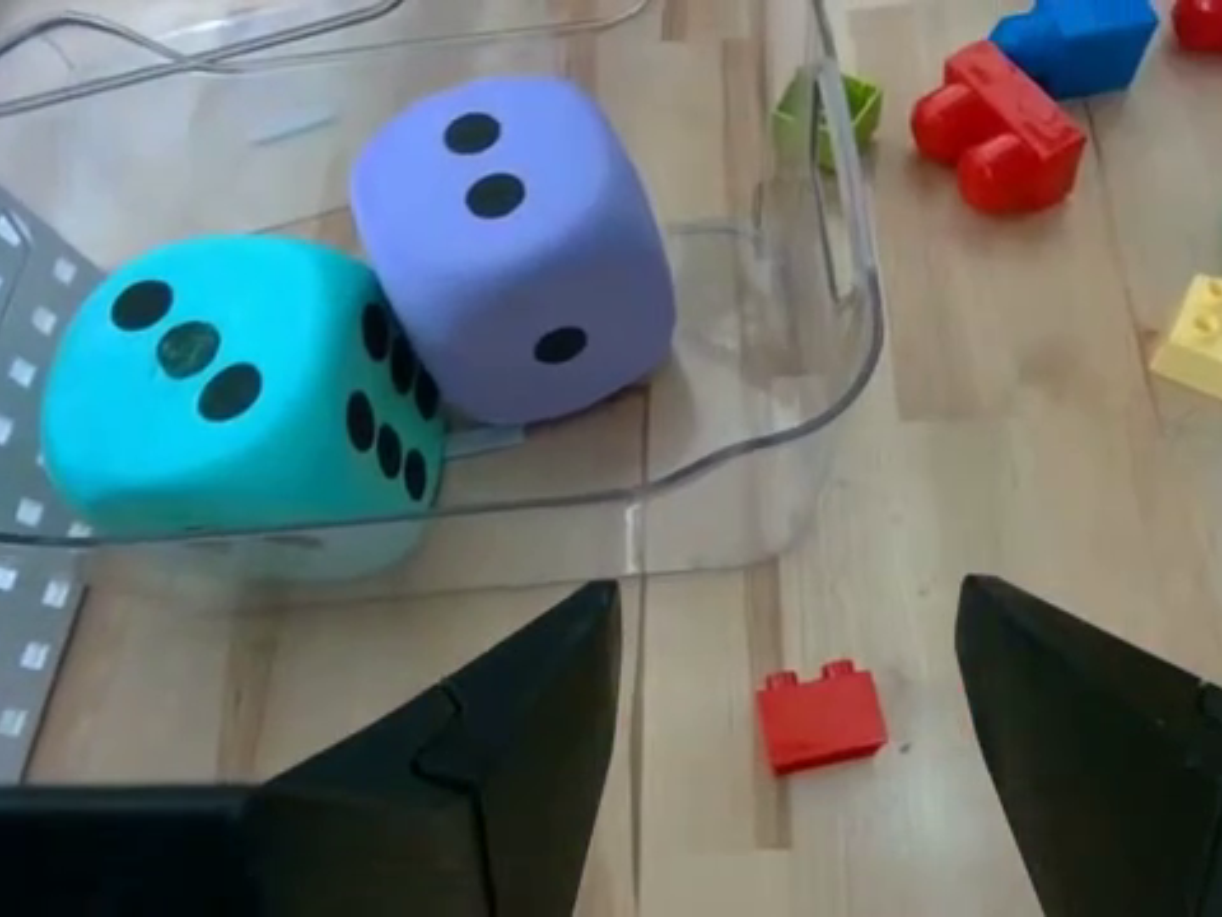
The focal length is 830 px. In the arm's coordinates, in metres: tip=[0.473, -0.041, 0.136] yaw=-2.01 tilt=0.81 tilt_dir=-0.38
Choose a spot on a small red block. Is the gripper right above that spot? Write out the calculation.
Small red block: at (818, 714)
Going straight down, the gripper lands at: (790, 741)
Offset right in the image ~ 0.008 m
Offset up in the image ~ 0.007 m
Image right, in the arm's axes = (cos(yaw), sin(yaw)) = (cos(-2.01), sin(-2.01)) = (-0.425, -0.905)
Image up, in the arm's axes = (-sin(yaw), cos(yaw)) = (0.905, -0.425)
Move = offset right * image right + offset up * image up = 0.008 * (-0.425, -0.905) + 0.007 * (0.905, -0.425) = (0.003, -0.010) m
Goal = tip + move = (0.473, -0.041) + (0.003, -0.010) = (0.476, -0.051) m
Distance to move = sqrt(0.003**2 + (-0.010)**2) = 0.010 m
Lined up (within 0.02 m)? 0.010 < 0.02, so yes
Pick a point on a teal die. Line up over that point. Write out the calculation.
Teal die: at (240, 411)
Going straight down, the gripper lands at: (790, 741)
Offset right in the image ~ -0.135 m
Offset up in the image ~ 0.074 m
Image right, in the arm's axes = (cos(yaw), sin(yaw)) = (cos(-2.01), sin(-2.01)) = (-0.425, -0.905)
Image up, in the arm's axes = (-sin(yaw), cos(yaw)) = (0.905, -0.425)
Move = offset right * image right + offset up * image up = -0.135 * (-0.425, -0.905) + 0.074 * (0.905, -0.425) = (0.124, 0.091) m
Goal = tip + move = (0.473, -0.041) + (0.124, 0.091) = (0.597, 0.050) m
Distance to move = sqrt(0.124**2 + 0.091**2) = 0.154 m
Already lined up (within 0.02 m)? 0.154 >= 0.02, so no
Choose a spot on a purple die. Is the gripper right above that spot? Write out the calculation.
Purple die: at (505, 220)
Going straight down, the gripper lands at: (790, 741)
Offset right in the image ~ -0.074 m
Offset up in the image ~ 0.132 m
Image right, in the arm's axes = (cos(yaw), sin(yaw)) = (cos(-2.01), sin(-2.01)) = (-0.425, -0.905)
Image up, in the arm's axes = (-sin(yaw), cos(yaw)) = (0.905, -0.425)
Move = offset right * image right + offset up * image up = -0.074 * (-0.425, -0.905) + 0.132 * (0.905, -0.425) = (0.151, 0.011) m
Goal = tip + move = (0.473, -0.041) + (0.151, 0.011) = (0.624, -0.030) m
Distance to move = sqrt(0.151**2 + 0.011**2) = 0.151 m
Lined up (within 0.02 m)? 0.151 >= 0.02, so no
